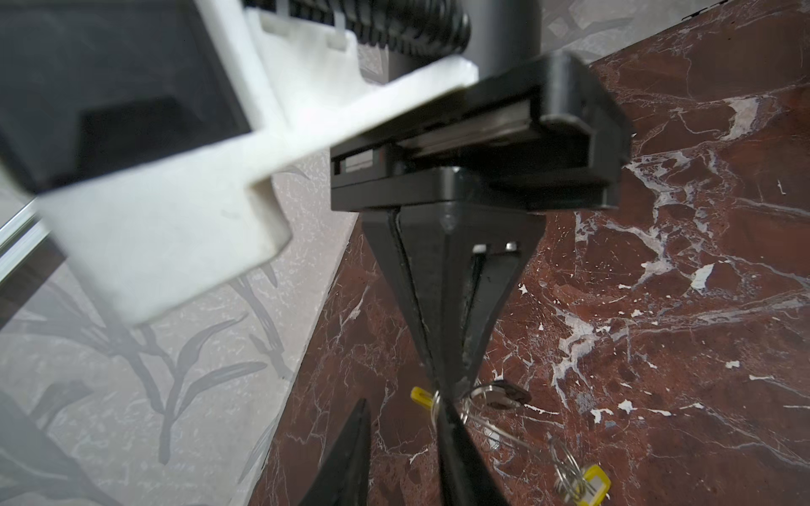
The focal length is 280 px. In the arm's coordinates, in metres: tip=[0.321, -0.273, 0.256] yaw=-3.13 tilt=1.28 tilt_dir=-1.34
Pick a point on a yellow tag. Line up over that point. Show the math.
Yellow tag: pixel (591, 482)
Where the gripper would land: (568, 482)
Gap right in the picture ≈ 0.016 m
Gap up in the picture ≈ 0.000 m
Picture right, in the arm's axes = (cos(yaw), sin(yaw)) = (cos(-3.13), sin(-3.13)) = (-1.000, -0.012)
Picture up, in the arm's axes = (-sin(yaw), cos(yaw)) = (0.012, -1.000)
Move = gap right · picture right + gap up · picture up = 0.016 · (-1.000, -0.012) + 0.000 · (0.012, -1.000) = (-0.016, 0.000) m
Target = tip + move = (0.321, -0.273) + (-0.016, 0.000) = (0.305, -0.273) m
Distance to move = √((-0.016)² + 0.000²) = 0.016 m
Already lined up (within 0.02 m)? 0.016 < 0.02, so yes
